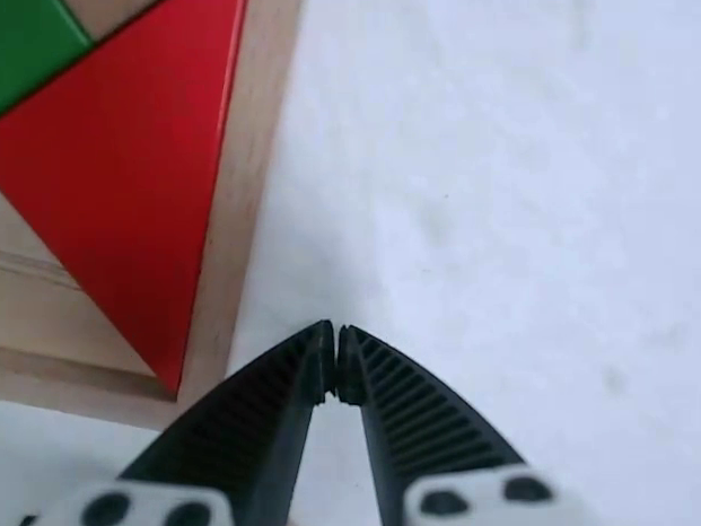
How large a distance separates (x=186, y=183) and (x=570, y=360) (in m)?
0.103

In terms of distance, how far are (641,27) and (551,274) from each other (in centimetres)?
5.5

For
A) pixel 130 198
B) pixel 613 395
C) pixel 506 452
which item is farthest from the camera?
pixel 613 395

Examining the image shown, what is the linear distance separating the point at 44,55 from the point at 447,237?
91mm

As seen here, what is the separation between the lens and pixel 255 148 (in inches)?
4.17

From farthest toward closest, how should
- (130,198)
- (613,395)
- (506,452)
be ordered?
(613,395)
(130,198)
(506,452)

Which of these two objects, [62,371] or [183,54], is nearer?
[183,54]

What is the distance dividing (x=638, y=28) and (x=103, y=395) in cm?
14.7

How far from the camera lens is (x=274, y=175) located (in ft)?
0.378

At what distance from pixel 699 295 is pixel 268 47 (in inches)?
4.51

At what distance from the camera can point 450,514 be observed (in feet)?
0.242

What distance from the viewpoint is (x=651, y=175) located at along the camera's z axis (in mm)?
114

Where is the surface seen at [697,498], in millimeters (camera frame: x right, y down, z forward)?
(104, 71, 156)

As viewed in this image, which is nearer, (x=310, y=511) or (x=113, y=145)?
(x=113, y=145)

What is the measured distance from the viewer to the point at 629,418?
14.1cm

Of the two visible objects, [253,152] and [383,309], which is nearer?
[253,152]

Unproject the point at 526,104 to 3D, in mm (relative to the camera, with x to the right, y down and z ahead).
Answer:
(37, -34, 109)

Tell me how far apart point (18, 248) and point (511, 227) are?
0.376ft

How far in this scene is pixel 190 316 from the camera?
4.78 inches

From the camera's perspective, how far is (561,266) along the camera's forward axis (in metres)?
0.123

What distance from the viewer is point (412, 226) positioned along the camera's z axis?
121 millimetres

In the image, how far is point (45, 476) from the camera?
0.152m

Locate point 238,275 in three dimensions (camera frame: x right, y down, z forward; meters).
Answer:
(-0.026, 0.003, 0.118)
